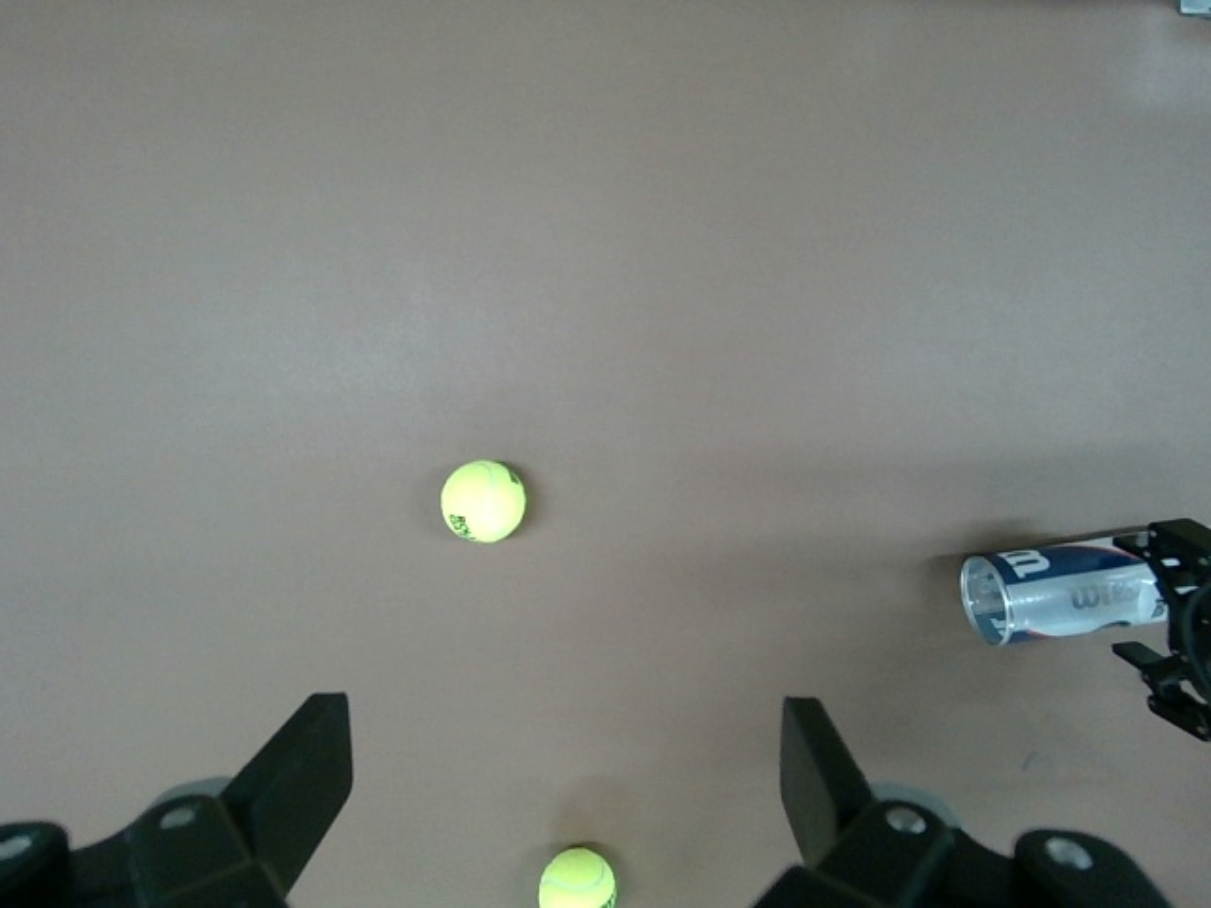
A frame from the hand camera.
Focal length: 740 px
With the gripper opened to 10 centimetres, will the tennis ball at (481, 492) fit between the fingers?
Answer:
yes
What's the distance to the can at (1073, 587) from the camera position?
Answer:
56.0 centimetres
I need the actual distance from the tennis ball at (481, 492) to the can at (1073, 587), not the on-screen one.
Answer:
46.5 centimetres
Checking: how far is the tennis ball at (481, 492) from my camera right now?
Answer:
58.3 centimetres
